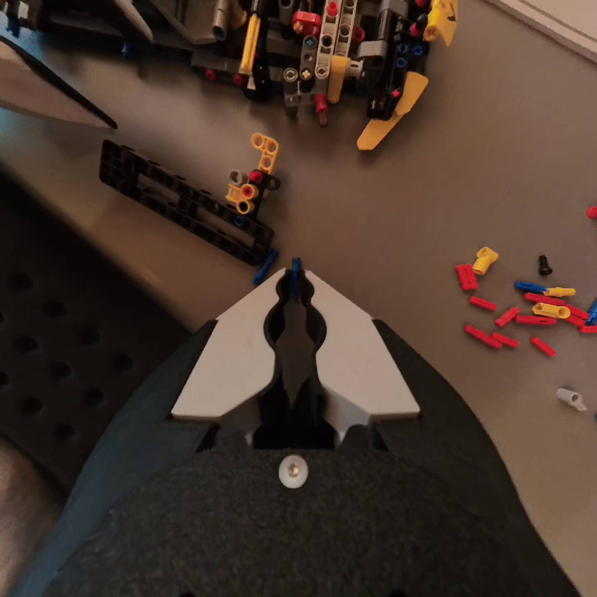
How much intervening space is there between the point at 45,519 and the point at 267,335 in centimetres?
20.5

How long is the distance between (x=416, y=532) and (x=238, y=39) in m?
0.215

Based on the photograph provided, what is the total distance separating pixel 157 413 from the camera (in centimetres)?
6.4

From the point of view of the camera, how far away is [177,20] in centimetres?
12.9

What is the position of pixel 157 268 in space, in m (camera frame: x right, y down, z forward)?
(-0.085, -0.018, 0.152)

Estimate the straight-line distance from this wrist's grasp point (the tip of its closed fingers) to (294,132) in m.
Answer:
0.087

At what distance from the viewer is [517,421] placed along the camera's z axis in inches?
6.21

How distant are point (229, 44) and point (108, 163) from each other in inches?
3.72

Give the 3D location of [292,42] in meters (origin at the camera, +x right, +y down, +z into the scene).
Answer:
(-0.003, -0.144, 0.141)

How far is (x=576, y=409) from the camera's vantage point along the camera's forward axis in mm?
153

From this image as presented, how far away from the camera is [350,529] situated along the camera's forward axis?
0.138 feet

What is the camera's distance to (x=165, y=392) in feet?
0.226

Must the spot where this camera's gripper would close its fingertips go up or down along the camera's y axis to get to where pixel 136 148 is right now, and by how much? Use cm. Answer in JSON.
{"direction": "up", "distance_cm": 7.5}

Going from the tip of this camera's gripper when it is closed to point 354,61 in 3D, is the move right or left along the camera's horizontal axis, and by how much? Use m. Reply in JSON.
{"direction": "right", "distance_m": 0.030}

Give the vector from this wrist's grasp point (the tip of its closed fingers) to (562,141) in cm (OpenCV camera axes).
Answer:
(16.8, -8.4, 0.6)

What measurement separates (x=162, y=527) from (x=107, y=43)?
0.765 ft

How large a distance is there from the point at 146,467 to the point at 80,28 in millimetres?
224

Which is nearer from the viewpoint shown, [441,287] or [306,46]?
[306,46]

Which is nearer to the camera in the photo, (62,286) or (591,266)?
(62,286)

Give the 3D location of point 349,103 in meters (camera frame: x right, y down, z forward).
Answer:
(0.032, -0.121, 0.155)

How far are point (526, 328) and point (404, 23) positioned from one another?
0.612ft

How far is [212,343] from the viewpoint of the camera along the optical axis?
0.278ft

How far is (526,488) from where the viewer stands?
15.7 cm

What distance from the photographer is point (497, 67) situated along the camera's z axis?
0.157 m

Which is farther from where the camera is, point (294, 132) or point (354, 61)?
point (294, 132)
